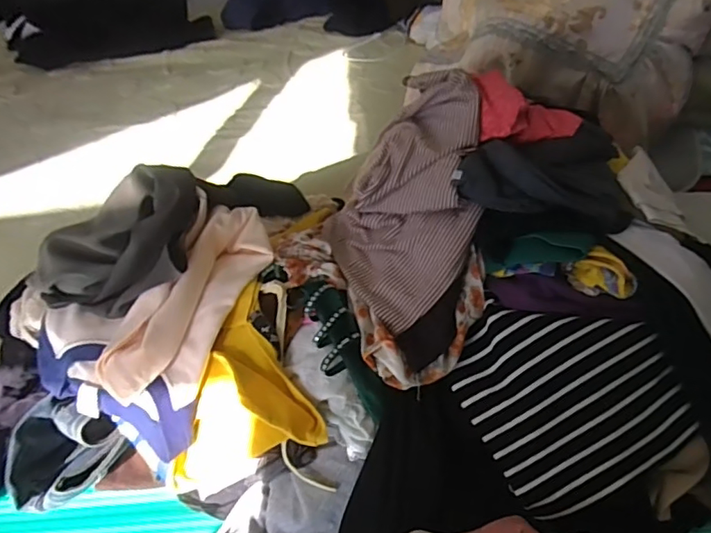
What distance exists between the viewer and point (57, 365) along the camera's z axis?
2.038ft

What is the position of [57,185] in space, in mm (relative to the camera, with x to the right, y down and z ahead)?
(-624, -166, 1282)

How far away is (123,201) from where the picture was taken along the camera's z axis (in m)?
0.599

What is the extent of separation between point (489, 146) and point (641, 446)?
335mm

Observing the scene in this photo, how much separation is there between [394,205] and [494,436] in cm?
26.3

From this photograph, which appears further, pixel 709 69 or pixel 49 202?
pixel 49 202

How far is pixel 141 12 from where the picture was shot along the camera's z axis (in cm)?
161.6

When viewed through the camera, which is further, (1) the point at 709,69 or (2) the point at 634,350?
(1) the point at 709,69

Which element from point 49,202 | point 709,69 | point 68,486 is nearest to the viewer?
point 68,486

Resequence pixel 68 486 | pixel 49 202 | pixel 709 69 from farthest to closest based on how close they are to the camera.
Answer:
1. pixel 49 202
2. pixel 709 69
3. pixel 68 486

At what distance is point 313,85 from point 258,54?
0.260 m

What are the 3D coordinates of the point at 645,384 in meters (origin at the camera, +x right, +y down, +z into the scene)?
(0.290, 0.117, 0.484)

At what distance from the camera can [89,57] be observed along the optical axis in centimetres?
165.8

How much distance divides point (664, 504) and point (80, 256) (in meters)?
0.640

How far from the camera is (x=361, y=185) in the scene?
2.023ft

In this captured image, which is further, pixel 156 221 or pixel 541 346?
pixel 156 221

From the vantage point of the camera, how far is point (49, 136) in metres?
1.418

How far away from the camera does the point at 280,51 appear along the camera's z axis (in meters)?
1.527

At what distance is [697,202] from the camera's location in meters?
0.784

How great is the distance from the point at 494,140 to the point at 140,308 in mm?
398

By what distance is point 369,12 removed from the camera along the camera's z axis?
1557 mm

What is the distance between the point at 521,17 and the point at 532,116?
0.854 ft

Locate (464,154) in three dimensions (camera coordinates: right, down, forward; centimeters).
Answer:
(11.4, -11.4, 54.4)
